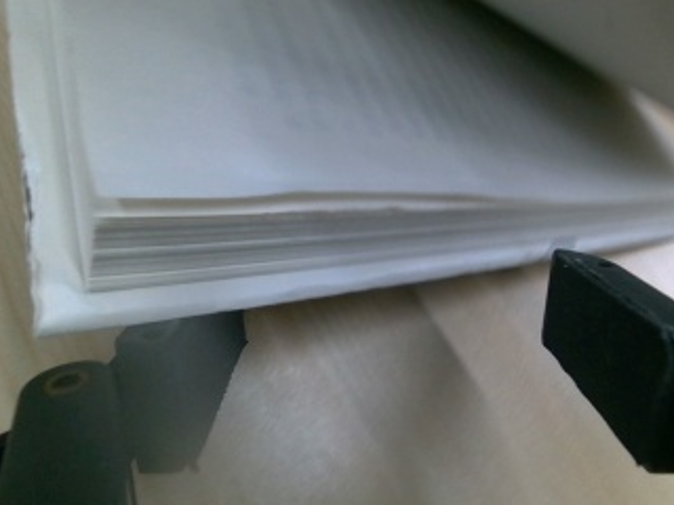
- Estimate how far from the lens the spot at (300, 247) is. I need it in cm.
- 7.9 centimeters
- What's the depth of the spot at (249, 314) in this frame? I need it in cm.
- 11.2 centimeters
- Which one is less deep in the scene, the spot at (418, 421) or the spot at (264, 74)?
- The spot at (264, 74)
